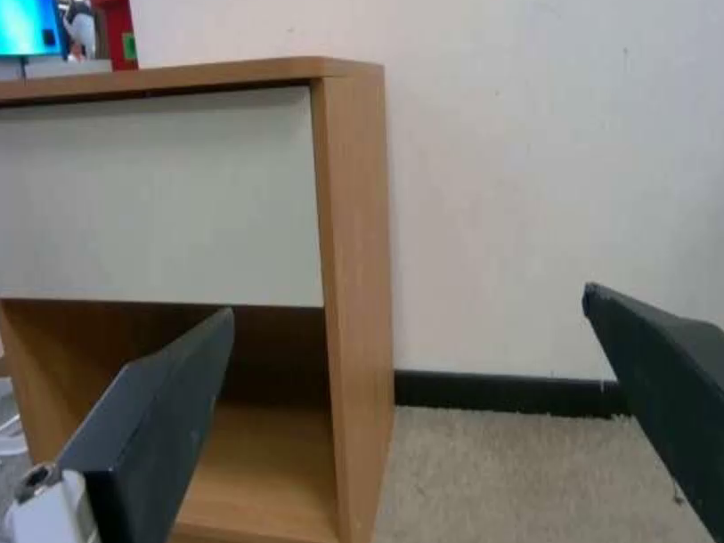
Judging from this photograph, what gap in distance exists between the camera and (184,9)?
0.713m

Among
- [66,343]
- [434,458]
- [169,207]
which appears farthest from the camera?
[434,458]

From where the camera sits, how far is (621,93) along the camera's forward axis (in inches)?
25.25

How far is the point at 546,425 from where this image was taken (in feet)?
2.505

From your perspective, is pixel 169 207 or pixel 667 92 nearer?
pixel 169 207

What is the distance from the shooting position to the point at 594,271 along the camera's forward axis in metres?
0.713

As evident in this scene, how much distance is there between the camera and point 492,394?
2.637 feet

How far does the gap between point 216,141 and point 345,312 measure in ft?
0.578

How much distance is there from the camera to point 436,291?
2.518ft

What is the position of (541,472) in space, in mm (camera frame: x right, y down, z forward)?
(283, 237, 674)

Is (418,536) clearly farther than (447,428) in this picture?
No

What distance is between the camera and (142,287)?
1.487ft

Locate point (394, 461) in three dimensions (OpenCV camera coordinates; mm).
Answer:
(53, 234, 715)

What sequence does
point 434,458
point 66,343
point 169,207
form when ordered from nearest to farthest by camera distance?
point 169,207, point 66,343, point 434,458

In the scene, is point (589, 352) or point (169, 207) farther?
point (589, 352)

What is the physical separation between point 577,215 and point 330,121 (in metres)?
0.489

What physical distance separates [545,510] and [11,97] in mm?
727

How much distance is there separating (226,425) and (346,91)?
432mm

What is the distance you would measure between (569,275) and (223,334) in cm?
71.8

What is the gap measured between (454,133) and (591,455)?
453 mm

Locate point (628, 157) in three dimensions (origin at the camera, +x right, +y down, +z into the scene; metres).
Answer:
(0.417, -0.135, 0.662)

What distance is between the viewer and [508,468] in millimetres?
685

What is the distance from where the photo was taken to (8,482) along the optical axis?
700mm
